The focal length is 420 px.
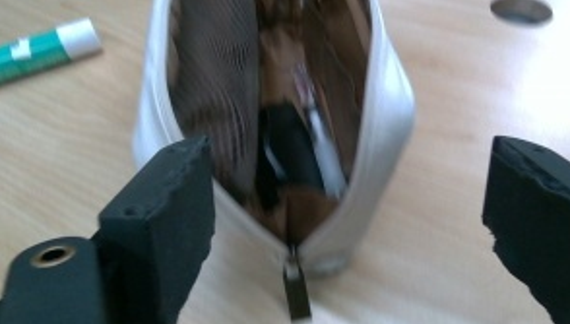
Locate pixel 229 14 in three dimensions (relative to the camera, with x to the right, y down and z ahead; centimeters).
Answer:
(-3.1, -8.4, 23.9)

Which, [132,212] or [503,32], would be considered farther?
[503,32]

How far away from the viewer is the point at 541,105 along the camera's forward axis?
10.43 inches

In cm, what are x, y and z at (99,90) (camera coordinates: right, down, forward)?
(-13.7, -5.4, 31.8)

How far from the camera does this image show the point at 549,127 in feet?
0.828

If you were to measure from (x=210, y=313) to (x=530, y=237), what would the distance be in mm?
160

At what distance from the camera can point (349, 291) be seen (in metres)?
0.203

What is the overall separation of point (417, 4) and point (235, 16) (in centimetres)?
19.1

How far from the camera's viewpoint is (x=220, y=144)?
0.177 m

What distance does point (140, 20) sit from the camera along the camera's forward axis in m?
0.377

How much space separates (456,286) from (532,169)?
13.5 centimetres

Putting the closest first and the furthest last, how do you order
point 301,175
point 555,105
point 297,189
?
point 297,189 < point 301,175 < point 555,105

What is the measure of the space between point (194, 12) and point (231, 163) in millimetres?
92

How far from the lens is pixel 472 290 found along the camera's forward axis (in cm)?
19.6

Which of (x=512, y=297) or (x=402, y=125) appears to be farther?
(x=512, y=297)

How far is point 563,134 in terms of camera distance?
0.248 m

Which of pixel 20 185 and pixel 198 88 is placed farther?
pixel 20 185

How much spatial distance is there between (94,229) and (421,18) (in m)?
0.289

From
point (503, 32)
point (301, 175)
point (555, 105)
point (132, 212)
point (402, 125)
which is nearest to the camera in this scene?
point (132, 212)

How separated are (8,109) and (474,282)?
32.7 cm

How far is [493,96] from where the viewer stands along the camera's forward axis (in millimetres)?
275

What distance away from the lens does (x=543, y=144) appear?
0.245 m

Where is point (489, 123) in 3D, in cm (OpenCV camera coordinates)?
(13.1, -2.5, 26.0)
